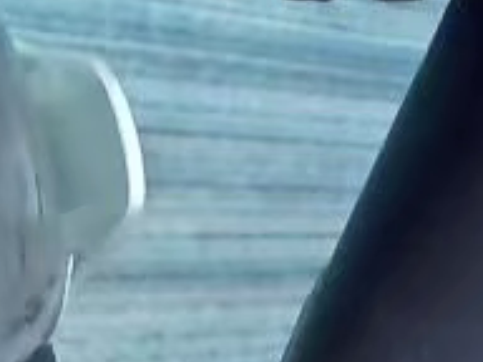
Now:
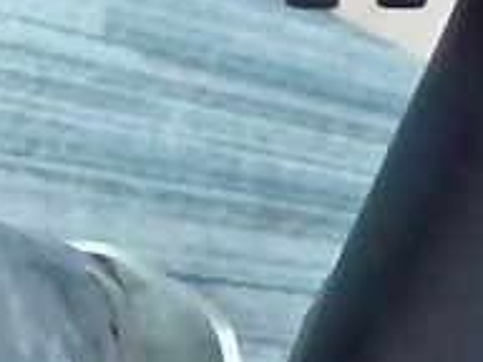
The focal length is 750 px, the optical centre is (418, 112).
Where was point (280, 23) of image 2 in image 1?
out of view
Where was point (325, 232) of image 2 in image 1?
[243, 77]
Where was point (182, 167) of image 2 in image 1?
[87, 19]
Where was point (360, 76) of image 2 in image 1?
out of view
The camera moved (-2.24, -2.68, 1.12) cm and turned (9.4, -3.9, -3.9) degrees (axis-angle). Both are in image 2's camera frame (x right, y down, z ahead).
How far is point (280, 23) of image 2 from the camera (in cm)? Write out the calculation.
In image 1: out of view, so can't triangulate
Estimated depth ≈ 52.3 cm
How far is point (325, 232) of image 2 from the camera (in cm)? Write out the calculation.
In image 1: (243, 77)
Lens distortion: small
With the camera's turn undone = (243, 77) rotated by (-9.4, 3.9, 3.9) degrees = (294, 190)
Parallax in y = 190 − 232 = -42 px
Pixels from centre = 190 − 112 = 78 px
Depth = (focal length × move down − pixels from centre × move ahead) / parallax = (750 × (-2.68) − 78 × 1.12) / (-42) = (-2010 − 87.36) / (-42) = -2097.36 / (-42) = 49.9 cm
